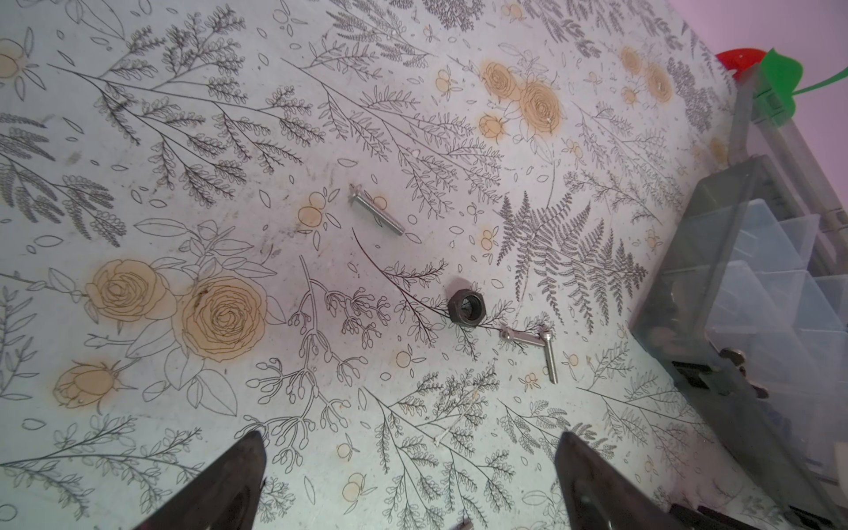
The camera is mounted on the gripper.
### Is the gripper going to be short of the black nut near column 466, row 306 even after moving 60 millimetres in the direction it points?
yes

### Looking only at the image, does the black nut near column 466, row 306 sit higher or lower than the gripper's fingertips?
higher

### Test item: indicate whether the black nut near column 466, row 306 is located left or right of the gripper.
right

